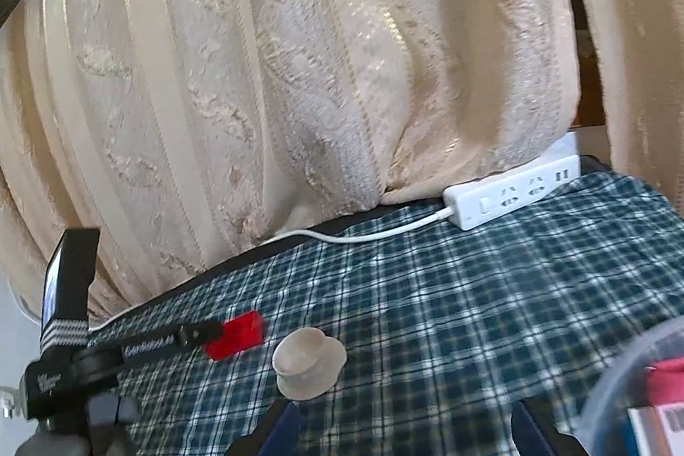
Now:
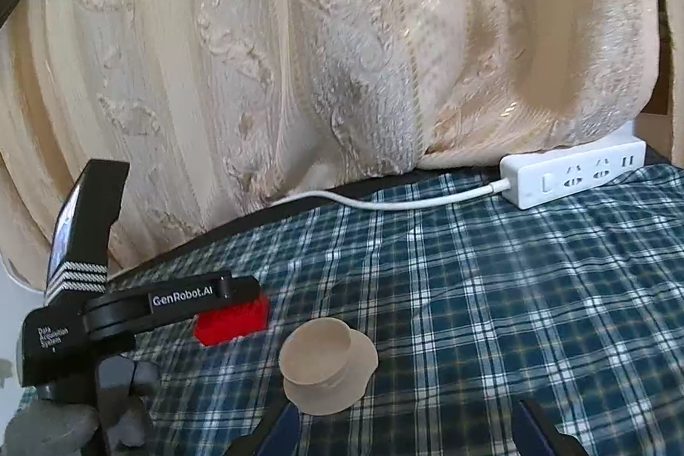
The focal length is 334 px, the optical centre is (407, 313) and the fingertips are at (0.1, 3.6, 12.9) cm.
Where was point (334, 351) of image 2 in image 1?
[312, 350]
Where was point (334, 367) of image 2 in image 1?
[312, 361]
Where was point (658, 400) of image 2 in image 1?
[568, 367]
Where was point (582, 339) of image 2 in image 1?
[504, 326]
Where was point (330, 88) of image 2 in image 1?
[301, 146]
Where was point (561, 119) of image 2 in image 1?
[488, 150]
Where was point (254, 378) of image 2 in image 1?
[253, 380]
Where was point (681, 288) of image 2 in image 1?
[599, 277]
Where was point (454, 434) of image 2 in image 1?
[401, 407]
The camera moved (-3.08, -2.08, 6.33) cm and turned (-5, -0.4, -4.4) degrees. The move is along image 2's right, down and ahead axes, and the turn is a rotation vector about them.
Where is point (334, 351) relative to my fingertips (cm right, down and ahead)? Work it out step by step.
Same point in image 1: (312, 350)
Lens distortion: small
Corrected for the turn = (312, 350) rotated by (5, 0.4, 4.4) degrees = (314, 313)
Parallax in y = 313 − 351 = -38 px
Pixels from centre = 313 − 313 = 0 px
Depth = (focal length × move down − pixels from centre × move ahead) ÷ parallax = (334 × (-2.08) − 0 × 6.33) ÷ (-38) = (-694.72 − 0) ÷ (-38) = -694.72 ÷ (-38) = 18.3 cm
Right of the camera ≈ -4.1 cm
Down from the camera ≈ 2.2 cm
From the fingertips = (right, down, depth) − fingertips = (-4.1, 2.2, 18.3) − (0.1, 3.6, 12.9) = (-4.2, -1.4, 5.4) cm
Would the fingertips close on that exact spot? no
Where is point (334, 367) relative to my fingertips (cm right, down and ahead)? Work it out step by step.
Same point in image 1: (312, 361)
Lens distortion: small
Corrected for the turn = (312, 361) rotated by (5, 0.4, 4.4) degrees = (313, 324)
Parallax in y = 324 − 367 = -43 px
Pixels from centre = 324 − 313 = 11 px
Depth = (focal length × move down − pixels from centre × move ahead) ÷ parallax = (334 × (-2.08) − 11 × 6.33) ÷ (-43) = (-694.72 − 69.63) ÷ (-43) = -764.35 ÷ (-43) = 17.8 cm
Right of the camera ≈ -4.0 cm
Down from the camera ≈ 3.0 cm
From the fingertips = (right, down, depth) − fingertips = (-4.0, 3.0, 17.8) − (0.1, 3.6, 12.9) = (-4.1, -0.6, 4.9) cm
Would the fingertips close on that exact spot? no
